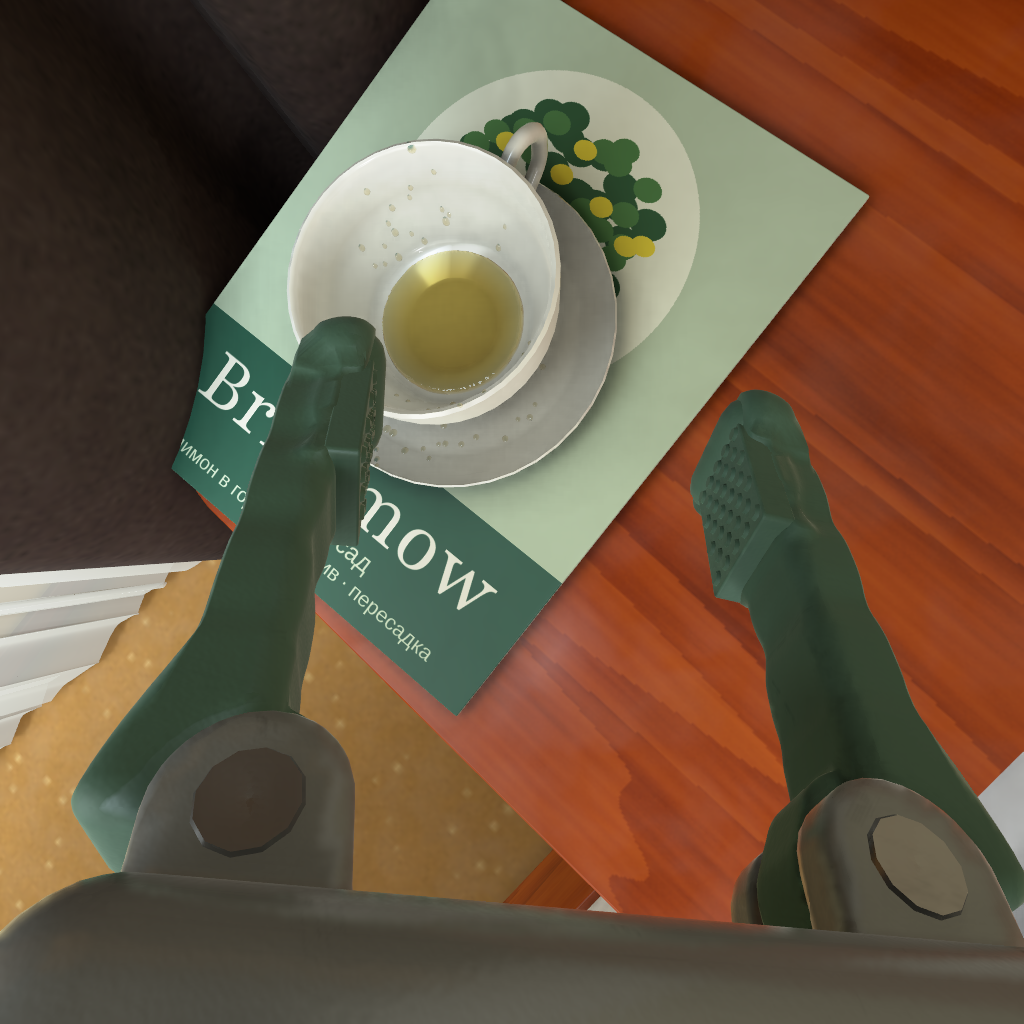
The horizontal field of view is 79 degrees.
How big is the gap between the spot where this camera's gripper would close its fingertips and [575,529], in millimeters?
166

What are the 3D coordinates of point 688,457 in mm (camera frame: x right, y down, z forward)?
(85, -26, 295)

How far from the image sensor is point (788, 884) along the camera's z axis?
6.6cm

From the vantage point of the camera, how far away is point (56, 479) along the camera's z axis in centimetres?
26.9

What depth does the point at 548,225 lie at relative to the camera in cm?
23.2

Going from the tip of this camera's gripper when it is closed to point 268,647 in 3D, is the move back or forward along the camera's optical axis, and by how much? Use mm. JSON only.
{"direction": "back", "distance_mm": 65}

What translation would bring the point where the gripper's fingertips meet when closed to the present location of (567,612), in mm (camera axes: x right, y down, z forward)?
(19, 70, 168)

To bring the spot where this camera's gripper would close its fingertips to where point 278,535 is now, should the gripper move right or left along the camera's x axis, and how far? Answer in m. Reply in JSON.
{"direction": "left", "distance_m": 0.039}

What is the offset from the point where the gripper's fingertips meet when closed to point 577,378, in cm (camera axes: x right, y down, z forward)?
(2.2, -4.2, 15.1)

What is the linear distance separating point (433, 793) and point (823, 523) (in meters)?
0.863

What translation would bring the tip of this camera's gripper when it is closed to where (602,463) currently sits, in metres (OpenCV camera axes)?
(0.035, -0.003, 0.161)

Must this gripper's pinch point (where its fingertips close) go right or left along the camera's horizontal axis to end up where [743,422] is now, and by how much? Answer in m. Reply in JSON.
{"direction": "right", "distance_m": 0.039}

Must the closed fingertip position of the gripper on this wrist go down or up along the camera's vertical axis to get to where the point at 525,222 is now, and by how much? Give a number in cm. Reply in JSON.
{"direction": "up", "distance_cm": 10.2}

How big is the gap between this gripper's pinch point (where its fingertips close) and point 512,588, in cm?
17.5

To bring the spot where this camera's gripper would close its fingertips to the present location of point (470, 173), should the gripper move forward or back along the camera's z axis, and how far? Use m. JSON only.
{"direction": "forward", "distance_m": 0.118}

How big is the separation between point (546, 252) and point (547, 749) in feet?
0.749

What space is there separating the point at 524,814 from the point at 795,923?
0.856 feet

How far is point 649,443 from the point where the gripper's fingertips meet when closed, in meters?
0.168

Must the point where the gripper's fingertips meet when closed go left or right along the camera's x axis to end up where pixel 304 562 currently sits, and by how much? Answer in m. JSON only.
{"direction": "left", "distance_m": 0.035}

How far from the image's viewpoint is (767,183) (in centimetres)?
28.7
